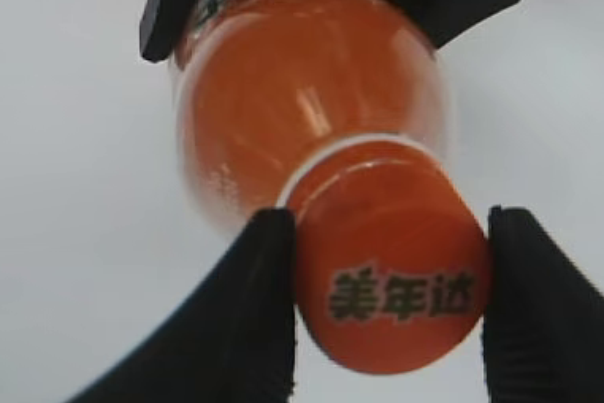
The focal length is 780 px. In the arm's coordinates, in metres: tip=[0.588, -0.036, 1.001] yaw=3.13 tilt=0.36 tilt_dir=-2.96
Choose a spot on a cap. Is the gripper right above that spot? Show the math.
Cap: pixel (390, 289)
Where the gripper would land: (394, 274)
Gap right in the picture ≈ -0.004 m
Gap up in the picture ≈ 0.004 m
Picture right, in the arm's axes = (cos(yaw), sin(yaw)) = (cos(3.13), sin(3.13)) = (-1.000, 0.012)
Picture up, in the arm's axes = (-sin(yaw), cos(yaw)) = (-0.012, -1.000)
Move = gap right * picture right + gap up * picture up = -0.004 * (-1.000, 0.012) + 0.004 * (-0.012, -1.000) = (0.004, -0.004) m
New position = tip + move = (0.588, -0.036) + (0.004, -0.004) = (0.592, -0.040) m
Distance to move = sqrt(0.004^2 + (-0.004)^2) = 0.006 m
Lined up (within 0.02 m)? 0.006 < 0.02, so yes
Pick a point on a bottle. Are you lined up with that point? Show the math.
Bottle: pixel (297, 94)
Where the gripper would land: (394, 274)
Gap right in the picture ≈ -0.004 m
Gap up in the picture ≈ 0.017 m
Picture right, in the arm's axes = (cos(yaw), sin(yaw)) = (cos(3.13), sin(3.13)) = (-1.000, 0.012)
Picture up, in the arm's axes = (-sin(yaw), cos(yaw)) = (-0.012, -1.000)
Move = gap right * picture right + gap up * picture up = -0.004 * (-1.000, 0.012) + 0.017 * (-0.012, -1.000) = (0.004, -0.017) m
New position = tip + move = (0.588, -0.036) + (0.004, -0.017) = (0.592, -0.053) m
Distance to move = sqrt(0.004^2 + (-0.017)^2) = 0.017 m
Lined up (within 0.02 m)? 0.017 < 0.02, so yes
